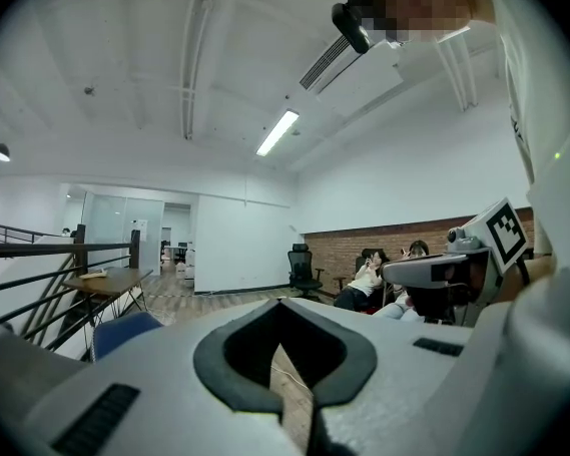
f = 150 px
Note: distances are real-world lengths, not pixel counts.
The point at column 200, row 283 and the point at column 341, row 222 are 10.5 feet apart.
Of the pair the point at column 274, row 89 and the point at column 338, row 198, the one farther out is the point at column 338, row 198.
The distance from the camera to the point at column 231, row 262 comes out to 10.7 feet.
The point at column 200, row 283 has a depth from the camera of 9.4 feet.
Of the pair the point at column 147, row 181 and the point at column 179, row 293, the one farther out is the point at column 179, row 293.
